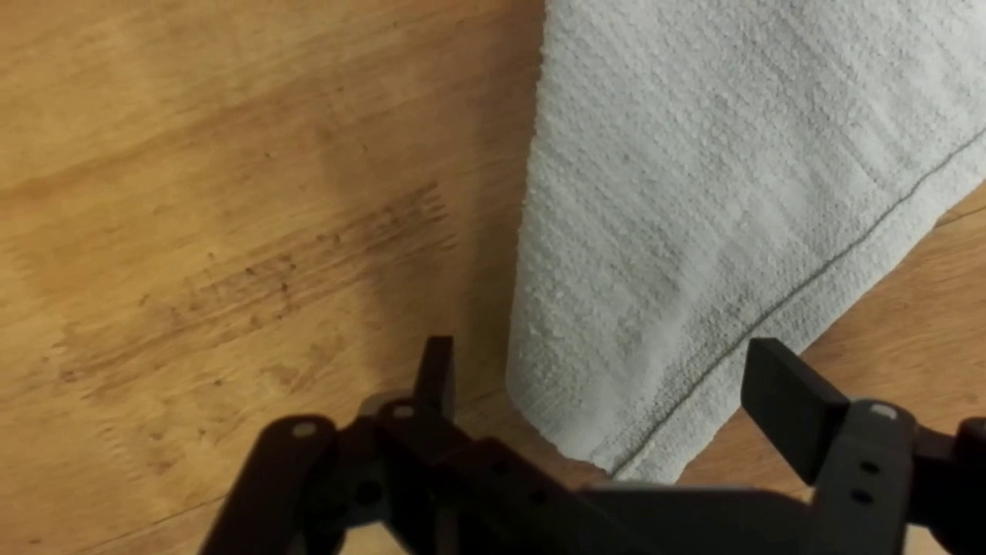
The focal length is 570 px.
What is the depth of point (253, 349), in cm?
18.6
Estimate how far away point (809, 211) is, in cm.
17.7
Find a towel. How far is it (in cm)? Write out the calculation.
Pixel: (758, 145)
Edges: (519, 241), (917, 241)
Span in the image = 917 - 519 = 398 px
Physical span ≈ 12.7 cm
Depth = focal length × physical span / span in the image = 570 × 12.7 / 398 = 18.2 cm
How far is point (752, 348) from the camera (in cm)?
15.6
